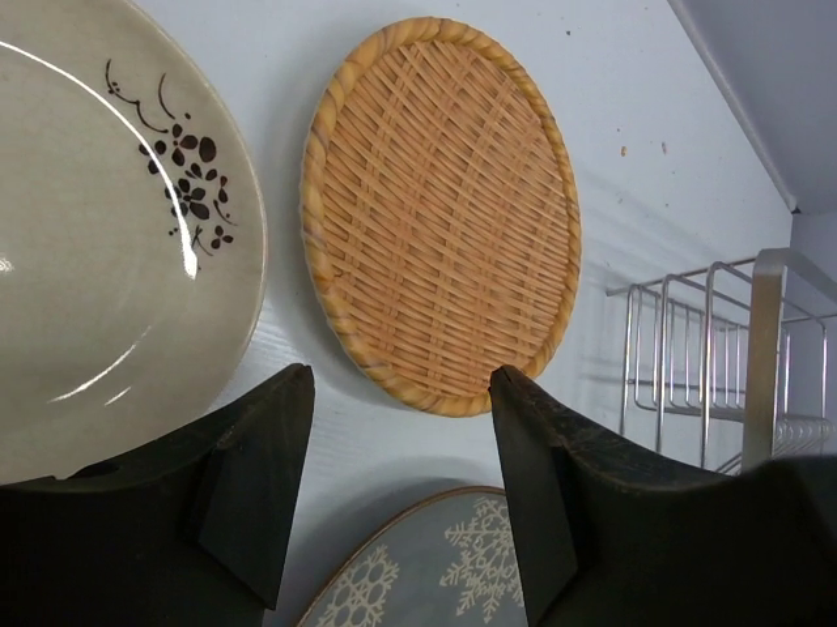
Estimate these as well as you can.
Counting pixel columns from the left edge, does the cream round plate near (132, 288) come before the middle column? yes
If an object at the centre and the cream round plate near (132, 288) were listed from right to left, would the cream round plate near (132, 288) be listed before or after the centre object? after
